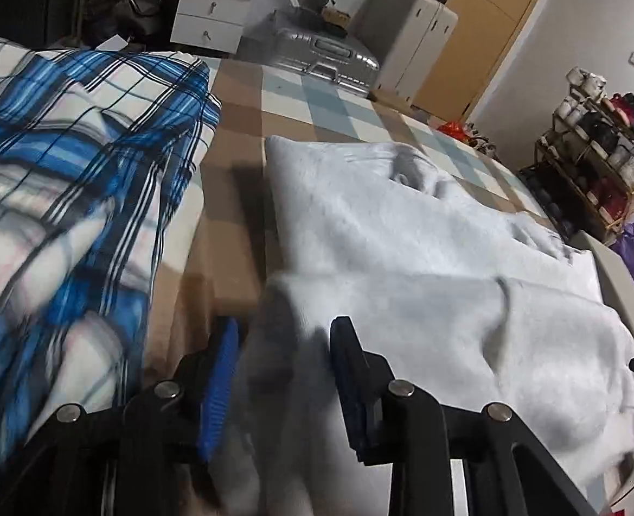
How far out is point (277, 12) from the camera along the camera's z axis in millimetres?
1359

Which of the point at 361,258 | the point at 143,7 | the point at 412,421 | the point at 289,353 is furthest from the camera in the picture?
the point at 143,7

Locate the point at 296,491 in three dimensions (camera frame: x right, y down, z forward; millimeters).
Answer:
(-5, 77, 91)

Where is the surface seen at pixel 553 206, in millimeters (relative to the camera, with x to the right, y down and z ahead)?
(1160, -234, 1323)

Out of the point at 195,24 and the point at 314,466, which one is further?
the point at 195,24

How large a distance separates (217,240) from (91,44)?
1741 millimetres

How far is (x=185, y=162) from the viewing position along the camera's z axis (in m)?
0.17

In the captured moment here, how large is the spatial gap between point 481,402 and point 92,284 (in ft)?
0.52

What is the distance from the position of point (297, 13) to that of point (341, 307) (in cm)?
151.7

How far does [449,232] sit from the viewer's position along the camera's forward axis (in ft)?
0.75

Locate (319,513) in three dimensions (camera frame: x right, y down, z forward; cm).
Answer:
(0.3, 8.2, 8.5)

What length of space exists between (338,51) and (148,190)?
4.335 feet

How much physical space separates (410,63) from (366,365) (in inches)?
66.66

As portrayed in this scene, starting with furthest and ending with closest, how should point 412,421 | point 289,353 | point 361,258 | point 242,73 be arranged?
point 242,73 > point 361,258 > point 289,353 > point 412,421

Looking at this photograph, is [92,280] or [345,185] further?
[345,185]

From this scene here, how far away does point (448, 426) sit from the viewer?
0.229 ft

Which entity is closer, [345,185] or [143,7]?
[345,185]

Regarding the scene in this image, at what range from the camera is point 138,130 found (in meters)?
0.15

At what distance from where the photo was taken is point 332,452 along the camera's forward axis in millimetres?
92

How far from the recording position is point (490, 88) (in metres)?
1.98

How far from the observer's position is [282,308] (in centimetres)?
12.6

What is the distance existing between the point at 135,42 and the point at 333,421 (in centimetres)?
176.0

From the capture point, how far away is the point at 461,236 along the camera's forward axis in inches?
9.20
